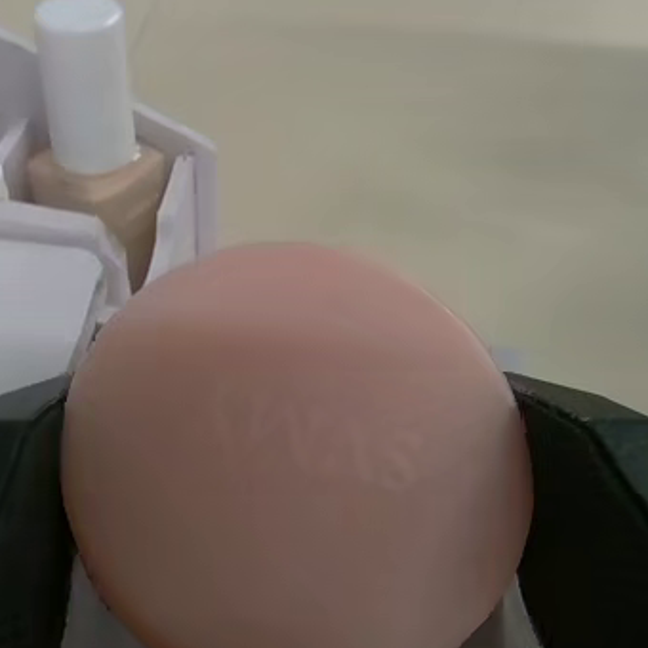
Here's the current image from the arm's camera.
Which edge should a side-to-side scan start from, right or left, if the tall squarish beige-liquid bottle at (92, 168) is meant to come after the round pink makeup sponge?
right
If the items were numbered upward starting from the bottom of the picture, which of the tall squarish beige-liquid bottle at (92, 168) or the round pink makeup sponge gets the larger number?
the tall squarish beige-liquid bottle
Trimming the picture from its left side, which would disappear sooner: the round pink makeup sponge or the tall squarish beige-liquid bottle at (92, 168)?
the tall squarish beige-liquid bottle
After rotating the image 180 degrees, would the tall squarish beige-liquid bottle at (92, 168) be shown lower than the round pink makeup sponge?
yes
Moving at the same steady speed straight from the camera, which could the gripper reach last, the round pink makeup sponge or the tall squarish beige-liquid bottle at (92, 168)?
the tall squarish beige-liquid bottle
